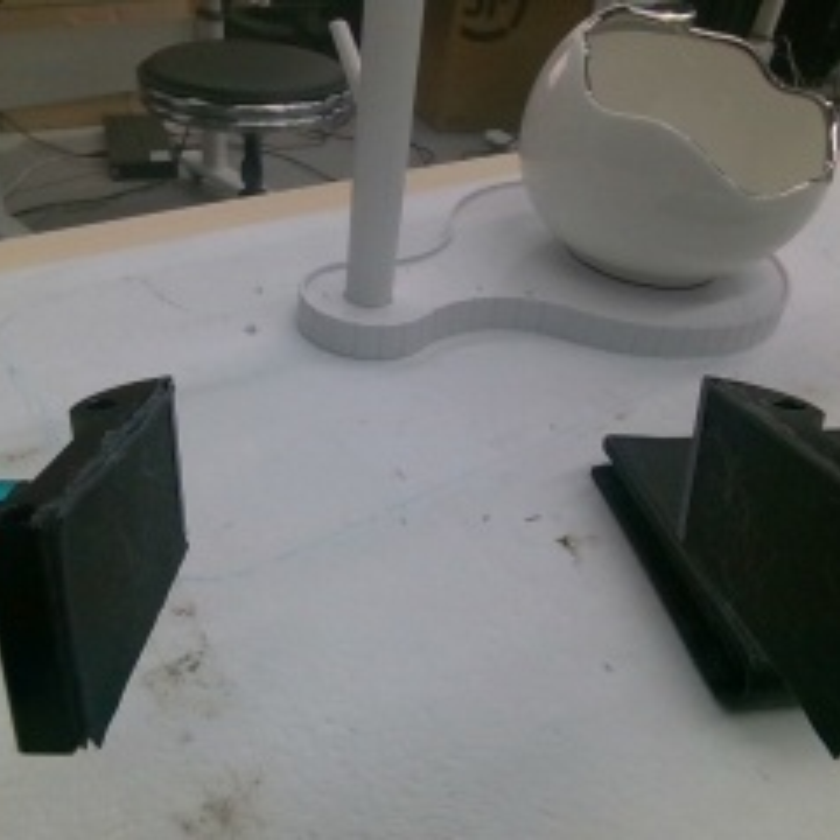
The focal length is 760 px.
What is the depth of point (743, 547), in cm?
9.6
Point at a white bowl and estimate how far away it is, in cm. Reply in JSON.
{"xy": [680, 148], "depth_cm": 28.5}
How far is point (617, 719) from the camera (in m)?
0.19
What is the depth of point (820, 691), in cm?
8.0
